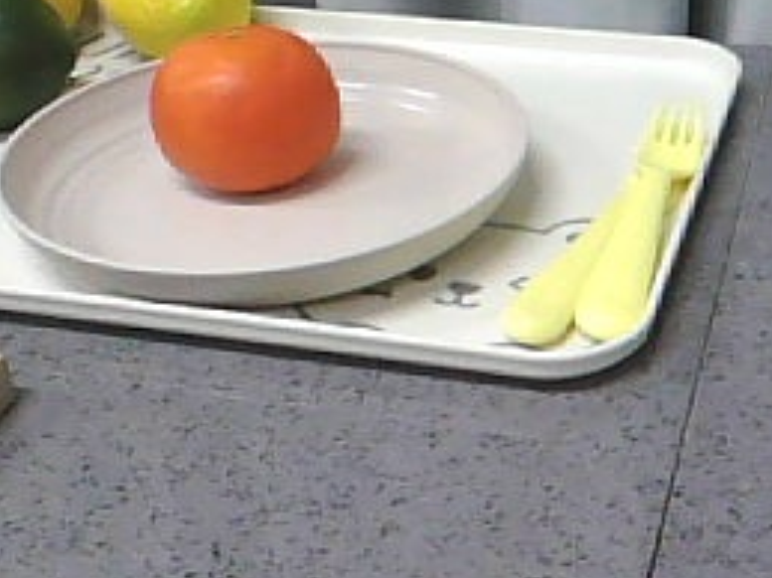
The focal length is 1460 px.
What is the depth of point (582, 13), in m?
0.708
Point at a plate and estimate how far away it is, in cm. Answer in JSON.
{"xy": [430, 159], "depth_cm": 58.2}
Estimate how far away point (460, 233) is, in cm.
50.6
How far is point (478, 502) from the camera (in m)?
0.414
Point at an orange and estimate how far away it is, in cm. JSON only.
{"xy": [242, 99], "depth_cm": 53.2}
